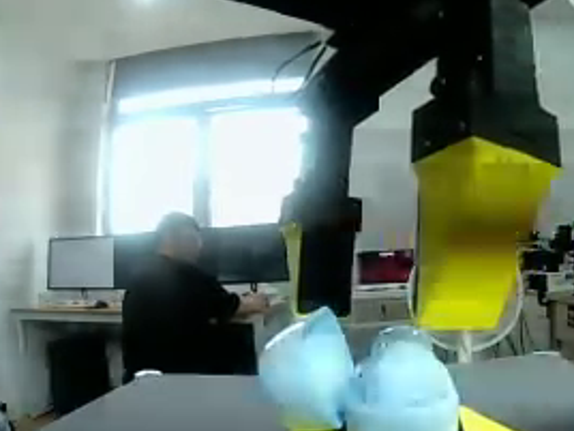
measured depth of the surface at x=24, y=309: 2.28 m.
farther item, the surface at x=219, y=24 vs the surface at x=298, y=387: The surface at x=219, y=24.
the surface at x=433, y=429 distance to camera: 0.07 m.
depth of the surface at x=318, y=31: 2.92 m.
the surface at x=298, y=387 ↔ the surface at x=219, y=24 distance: 3.06 m.
